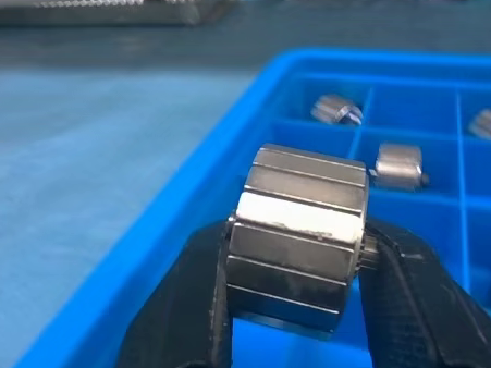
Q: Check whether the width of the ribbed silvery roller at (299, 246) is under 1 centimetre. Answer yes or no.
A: no
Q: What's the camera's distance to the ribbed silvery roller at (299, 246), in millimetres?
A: around 80 millimetres
